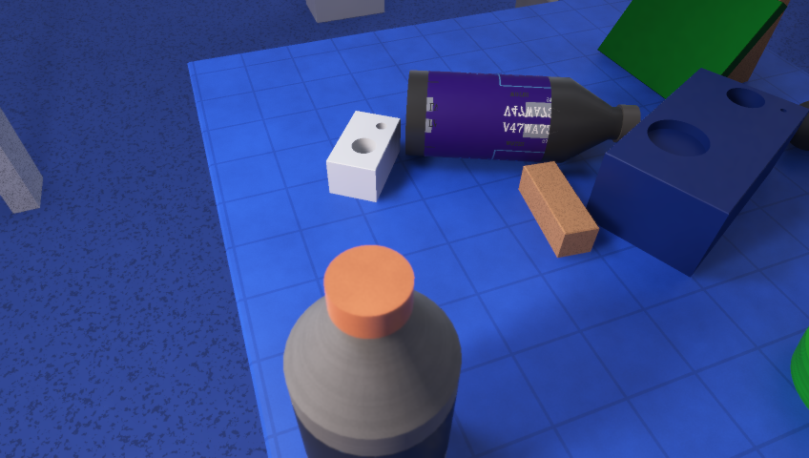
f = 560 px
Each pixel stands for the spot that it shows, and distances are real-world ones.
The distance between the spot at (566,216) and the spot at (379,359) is 23.6 cm.
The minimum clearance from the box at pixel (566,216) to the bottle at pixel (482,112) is 0.8 cm.
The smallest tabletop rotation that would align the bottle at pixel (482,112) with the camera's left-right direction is 4°.
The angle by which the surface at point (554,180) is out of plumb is 90°.
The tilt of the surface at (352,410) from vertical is 36°.
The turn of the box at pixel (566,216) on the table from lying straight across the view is 76°.
